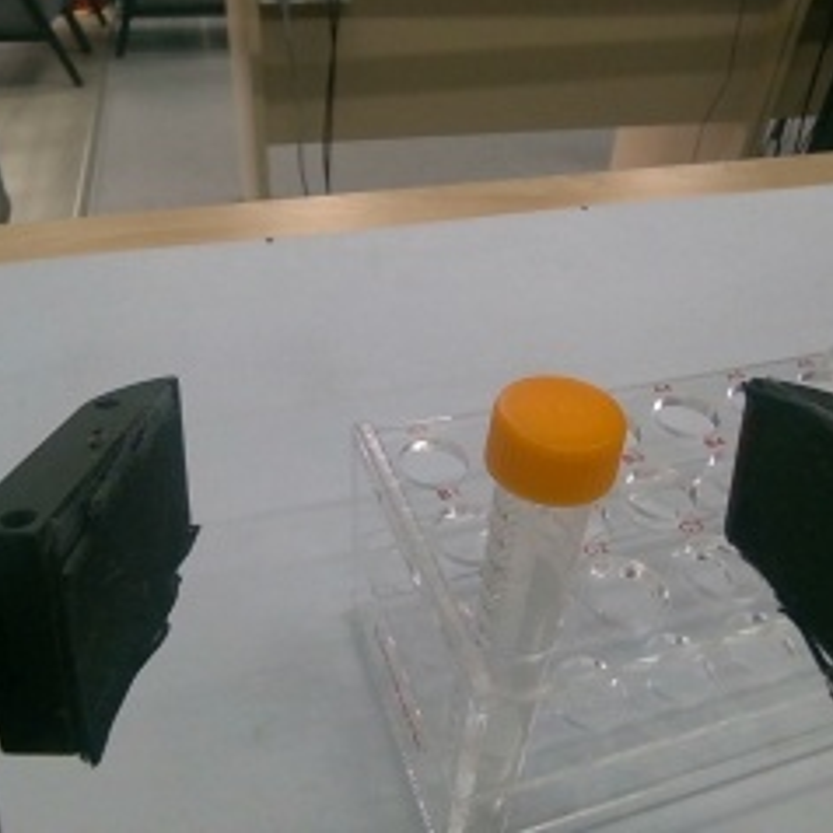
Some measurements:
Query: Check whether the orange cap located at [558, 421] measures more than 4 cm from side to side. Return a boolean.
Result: False
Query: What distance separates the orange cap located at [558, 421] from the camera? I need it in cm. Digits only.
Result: 11.7
